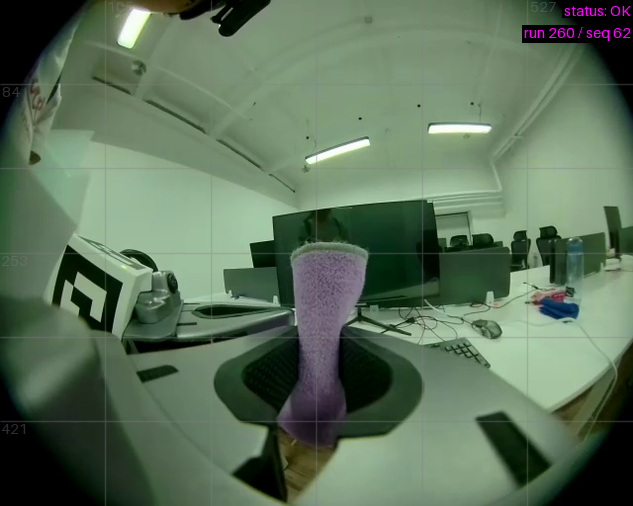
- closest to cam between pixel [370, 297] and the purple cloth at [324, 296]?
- the purple cloth at [324, 296]
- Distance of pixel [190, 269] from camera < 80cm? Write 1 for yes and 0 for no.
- 0
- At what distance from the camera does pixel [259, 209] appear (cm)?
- 302.3cm
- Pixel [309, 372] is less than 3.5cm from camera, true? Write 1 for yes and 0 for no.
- 0
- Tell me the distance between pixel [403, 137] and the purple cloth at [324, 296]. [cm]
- 383.7cm
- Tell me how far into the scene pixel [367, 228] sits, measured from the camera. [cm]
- 50.9cm
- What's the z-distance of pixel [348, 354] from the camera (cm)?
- 8.1cm
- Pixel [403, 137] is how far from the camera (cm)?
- 245.6cm
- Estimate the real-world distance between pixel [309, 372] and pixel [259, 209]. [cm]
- 336.9cm
